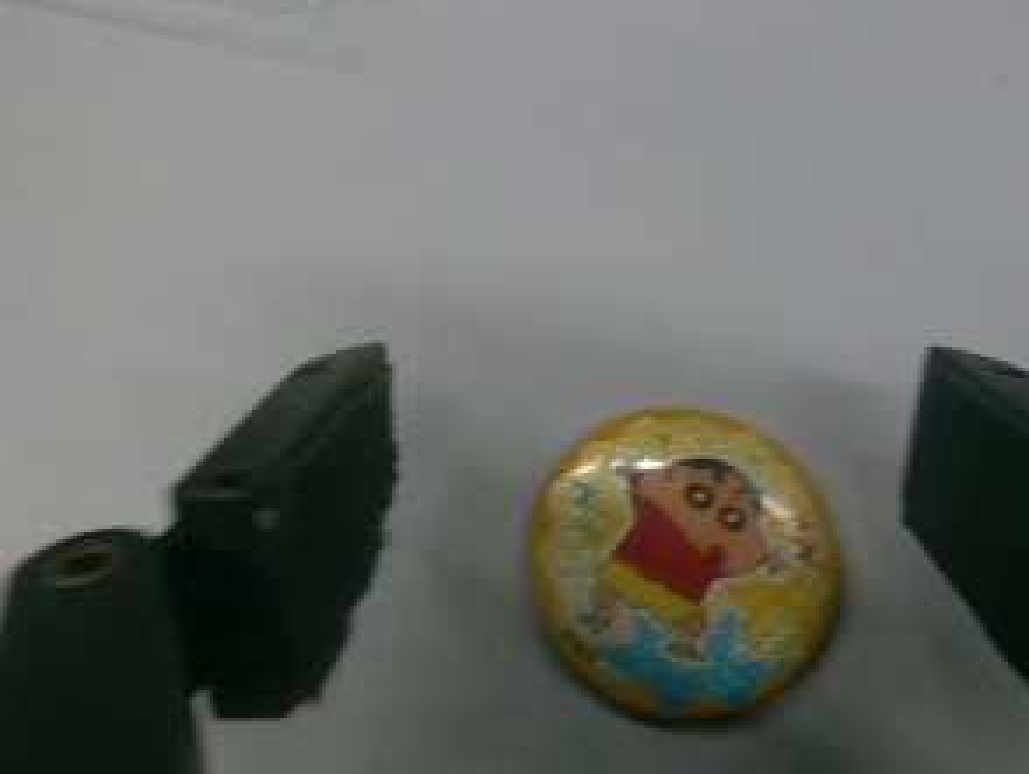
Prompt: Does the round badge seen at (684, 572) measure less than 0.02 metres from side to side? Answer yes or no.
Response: No.

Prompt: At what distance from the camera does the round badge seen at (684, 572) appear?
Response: 10.8 centimetres.

